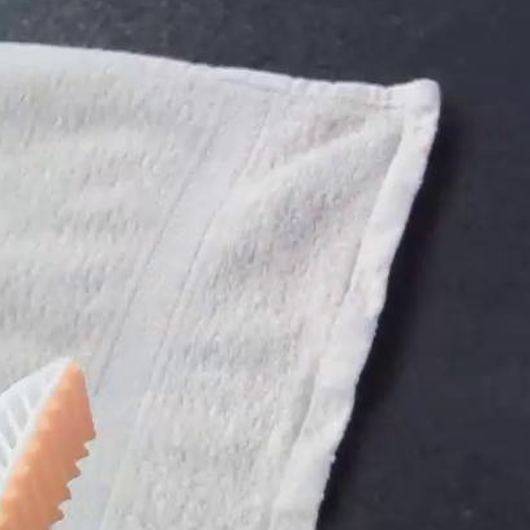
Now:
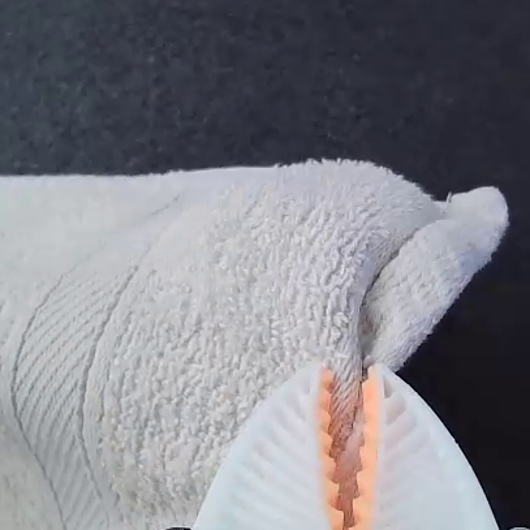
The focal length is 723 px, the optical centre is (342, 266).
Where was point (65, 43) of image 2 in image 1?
[82, 0]
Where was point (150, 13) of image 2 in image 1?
out of view
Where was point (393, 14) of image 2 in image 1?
out of view
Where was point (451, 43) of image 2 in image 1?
[422, 5]
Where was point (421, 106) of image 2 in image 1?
[399, 52]
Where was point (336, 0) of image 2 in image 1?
out of view
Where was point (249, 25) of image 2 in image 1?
out of view
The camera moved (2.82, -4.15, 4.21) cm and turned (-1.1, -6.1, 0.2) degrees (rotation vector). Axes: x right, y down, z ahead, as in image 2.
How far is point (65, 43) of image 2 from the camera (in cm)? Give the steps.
In image 1: (82, 0)
Lens distortion: too large to triangulate
Depth ≈ 29.8 cm
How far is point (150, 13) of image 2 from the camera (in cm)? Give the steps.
In image 1: out of view, so can't triangulate
Depth ≈ 29.6 cm
